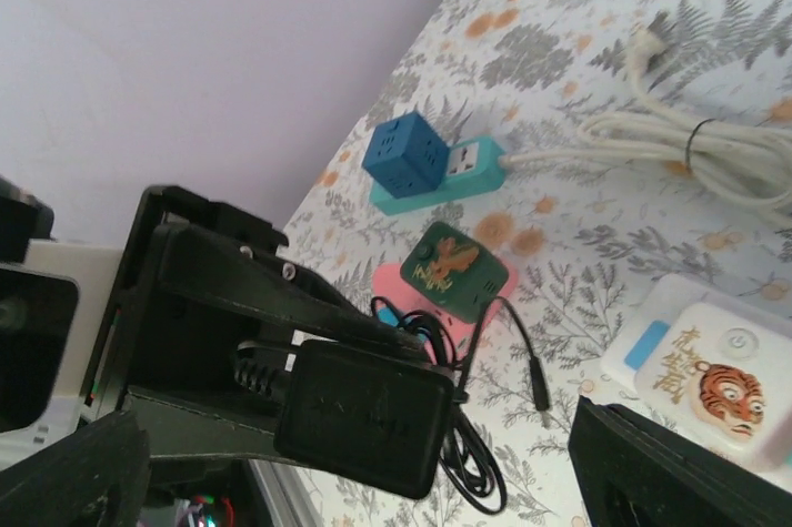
relative to the camera, is the light blue charger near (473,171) farther or closer than the black box-shaped adapter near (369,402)?

farther

To drag the black box-shaped adapter across to the light blue charger, does it go up or down in the image?

up

Is the width of the black box-shaped adapter too great for fingers that open to 20 millimetres? Reply YES or NO.

YES

